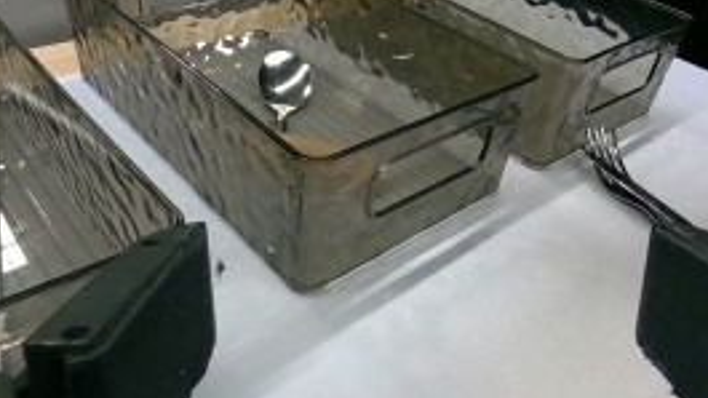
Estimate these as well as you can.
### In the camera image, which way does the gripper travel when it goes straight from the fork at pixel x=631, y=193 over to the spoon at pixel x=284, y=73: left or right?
Left

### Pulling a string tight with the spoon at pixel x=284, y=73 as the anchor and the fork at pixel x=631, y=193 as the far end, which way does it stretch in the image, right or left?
Right

